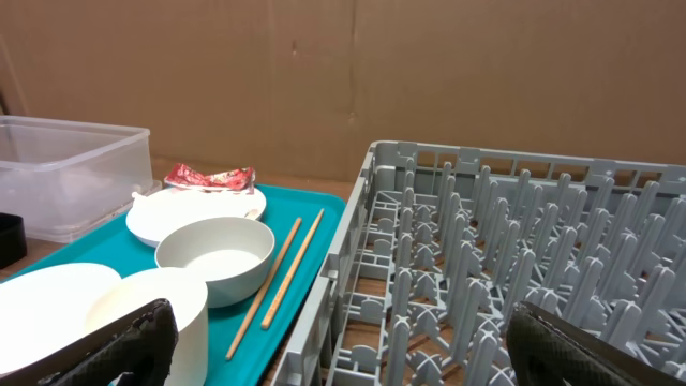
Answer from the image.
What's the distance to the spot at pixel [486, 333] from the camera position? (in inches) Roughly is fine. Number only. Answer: 8
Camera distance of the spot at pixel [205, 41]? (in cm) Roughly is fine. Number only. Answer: 62
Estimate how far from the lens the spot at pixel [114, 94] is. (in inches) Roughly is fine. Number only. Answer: 28
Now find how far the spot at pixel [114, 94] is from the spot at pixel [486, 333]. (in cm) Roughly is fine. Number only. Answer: 81
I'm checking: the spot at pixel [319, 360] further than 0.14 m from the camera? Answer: Yes
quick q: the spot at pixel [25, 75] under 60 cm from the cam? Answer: No
